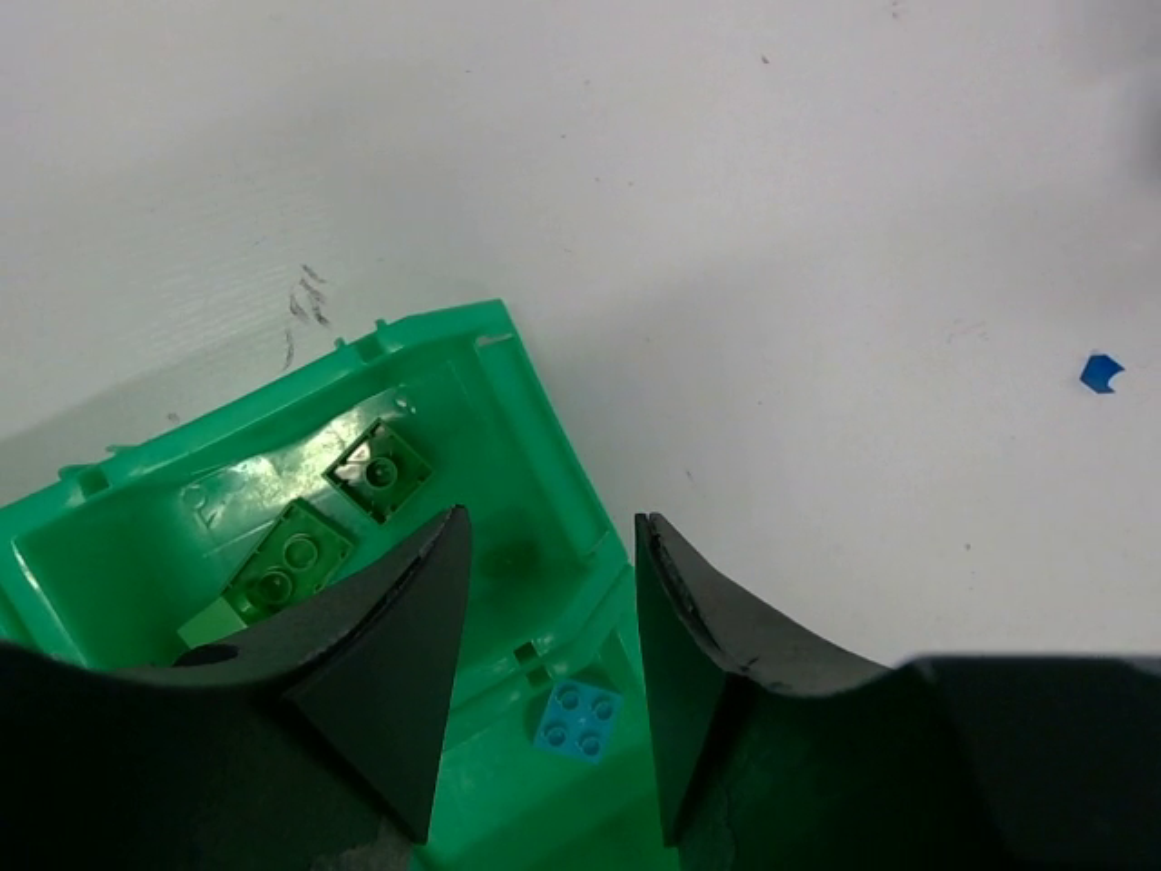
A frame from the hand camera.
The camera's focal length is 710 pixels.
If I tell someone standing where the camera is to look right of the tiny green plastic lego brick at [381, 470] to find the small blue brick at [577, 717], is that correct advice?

yes

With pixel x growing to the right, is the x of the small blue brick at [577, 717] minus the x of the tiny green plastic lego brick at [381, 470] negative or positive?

positive

